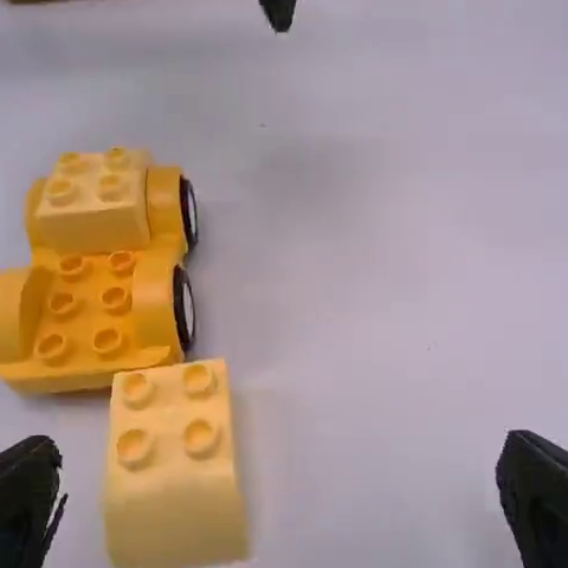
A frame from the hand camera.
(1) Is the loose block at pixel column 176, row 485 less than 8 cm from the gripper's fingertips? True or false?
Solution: True
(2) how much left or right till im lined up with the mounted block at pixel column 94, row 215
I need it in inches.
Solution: 2.4 in to the left
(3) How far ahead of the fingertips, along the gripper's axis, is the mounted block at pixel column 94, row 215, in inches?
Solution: Approx. 3.0 in
